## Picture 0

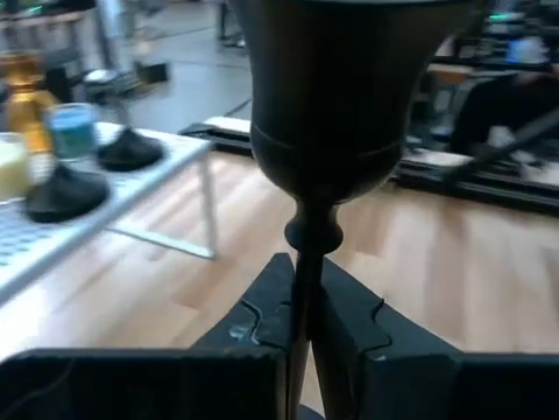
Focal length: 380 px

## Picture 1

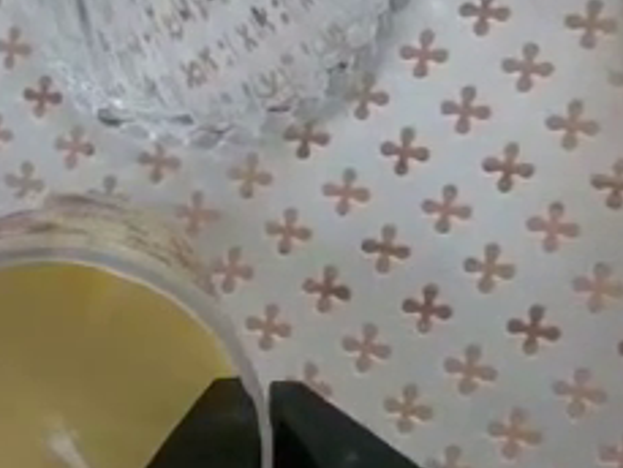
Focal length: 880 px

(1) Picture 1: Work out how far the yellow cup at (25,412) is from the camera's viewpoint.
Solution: Approx. 109 millimeters.
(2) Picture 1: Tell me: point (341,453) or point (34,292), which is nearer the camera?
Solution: Point (341,453).
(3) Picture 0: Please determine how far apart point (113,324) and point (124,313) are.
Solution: Approx. 20 millimeters.
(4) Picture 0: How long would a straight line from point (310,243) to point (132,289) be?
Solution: Approx. 433 millimeters.
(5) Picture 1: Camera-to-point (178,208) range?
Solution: Approx. 149 millimeters.
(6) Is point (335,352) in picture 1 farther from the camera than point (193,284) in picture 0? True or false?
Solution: False.
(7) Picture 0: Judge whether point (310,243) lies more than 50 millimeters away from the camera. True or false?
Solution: True.
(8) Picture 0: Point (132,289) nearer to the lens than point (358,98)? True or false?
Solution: False.
